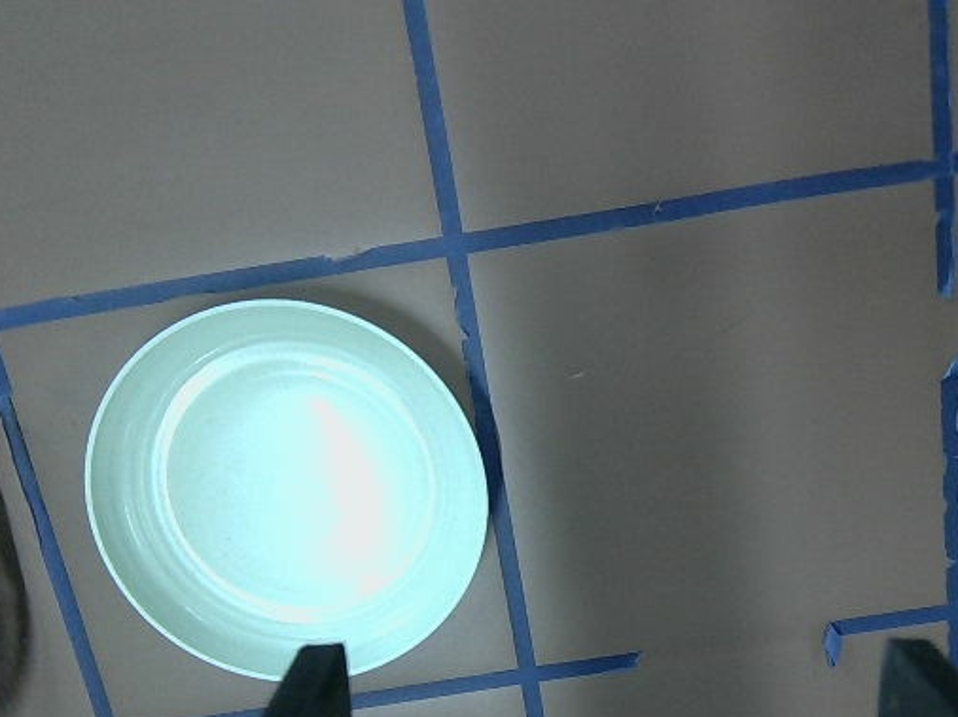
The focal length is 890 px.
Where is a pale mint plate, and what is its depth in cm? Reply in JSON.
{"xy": [290, 489], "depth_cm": 45.6}
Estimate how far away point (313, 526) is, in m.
0.461
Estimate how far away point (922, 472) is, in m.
0.467
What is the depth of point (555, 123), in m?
0.415
